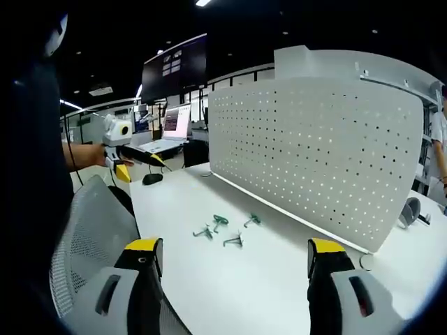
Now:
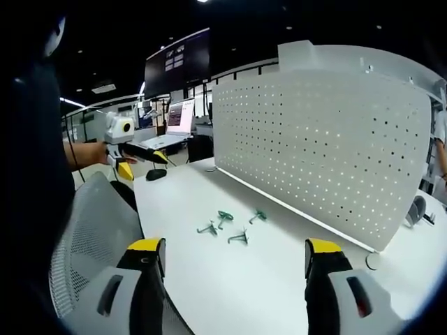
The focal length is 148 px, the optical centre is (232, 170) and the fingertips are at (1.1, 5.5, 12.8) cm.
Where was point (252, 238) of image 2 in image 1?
[246, 241]
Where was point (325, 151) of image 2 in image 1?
[318, 156]
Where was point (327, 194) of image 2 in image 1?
[320, 198]
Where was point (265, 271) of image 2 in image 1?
[259, 273]
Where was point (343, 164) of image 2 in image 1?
[336, 168]
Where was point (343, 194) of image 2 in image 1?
[336, 197]
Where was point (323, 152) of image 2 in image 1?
[315, 157]
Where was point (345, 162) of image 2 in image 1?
[337, 167]
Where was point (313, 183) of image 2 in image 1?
[306, 187]
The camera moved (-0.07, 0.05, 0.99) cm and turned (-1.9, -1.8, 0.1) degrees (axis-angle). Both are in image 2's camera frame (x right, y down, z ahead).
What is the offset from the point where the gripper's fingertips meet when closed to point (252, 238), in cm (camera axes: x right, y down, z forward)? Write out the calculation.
In image 1: (246, 241)
Lens distortion: small
Corrected for the turn = (246, 241) rotated by (1.9, 1.8, -0.1) degrees = (251, 235)
Shift in y = 235 - 238 = -3 px, too small to triangulate
Depth by eye ≈ 30.5 cm
Right of the camera ≈ 4.4 cm
Down from the camera ≈ 15.1 cm
From the fingertips = (right, down, depth) - fingertips = (4.4, 15.1, 30.5) - (1.1, 5.5, 12.8) = (3.3, 9.6, 17.7) cm
If I closed now, would that point be between the fingertips? no
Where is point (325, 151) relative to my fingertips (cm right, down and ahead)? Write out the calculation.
In image 1: (318, 156)
Lens distortion: too large to triangulate
Depth by eye ≈ 27.6 cm
Right of the camera ≈ 20.5 cm
Down from the camera ≈ -4.2 cm
From the fingertips = (right, down, depth) - fingertips = (20.5, -4.2, 27.6) - (1.1, 5.5, 12.8) = (19.4, -9.7, 14.8) cm
If I closed now, would that point be between the fingertips? no
